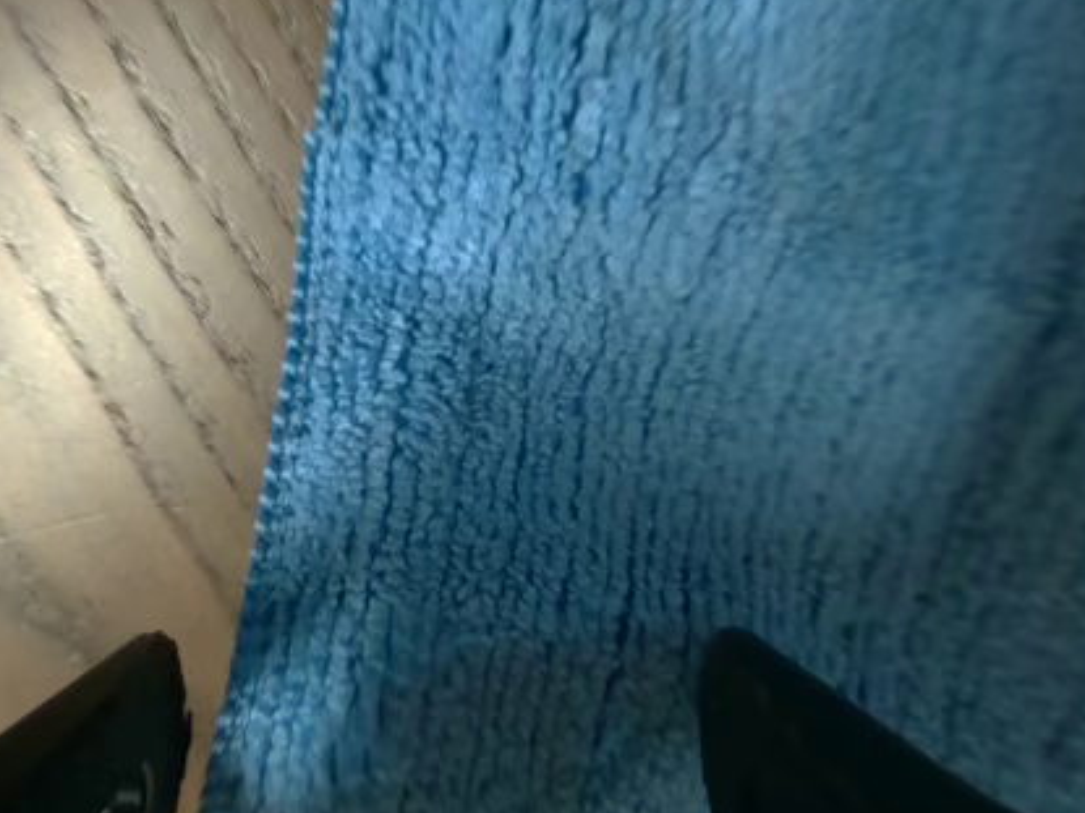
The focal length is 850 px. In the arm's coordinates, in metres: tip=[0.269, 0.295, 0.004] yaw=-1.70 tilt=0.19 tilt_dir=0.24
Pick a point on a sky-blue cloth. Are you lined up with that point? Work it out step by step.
Sky-blue cloth: at (785, 343)
Spot straight below the gripper: (435, 659)
Offset right in the image ≈ 0.037 m
Offset up in the image ≈ 0.040 m
Image right, in the arm's axes = (cos(yaw), sin(yaw)) = (cos(-1.70), sin(-1.70)) = (-0.129, -0.992)
Image up, in the arm's axes = (-sin(yaw), cos(yaw)) = (0.992, -0.129)
Move = offset right * image right + offset up * image up = 0.037 * (-0.129, -0.992) + 0.040 * (0.992, -0.129) = (0.035, -0.042) m
New position = tip + move = (0.269, 0.295) + (0.035, -0.042) = (0.304, 0.253) m
Length of the move = sqrt(0.035^2 + (-0.042)^2) = 0.055 m
Lined up (within 0.02 m)? 0.055 >= 0.02, so no
